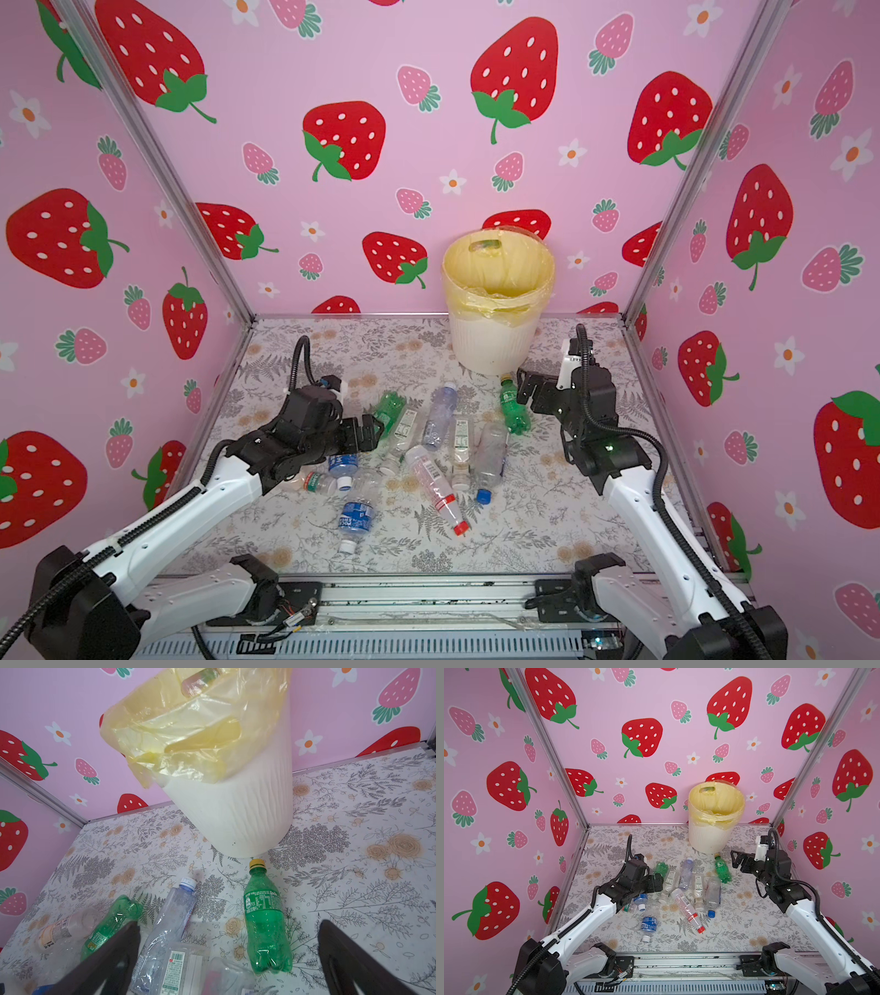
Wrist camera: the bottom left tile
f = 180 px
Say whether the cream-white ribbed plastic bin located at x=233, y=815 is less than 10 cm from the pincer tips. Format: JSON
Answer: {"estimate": false}
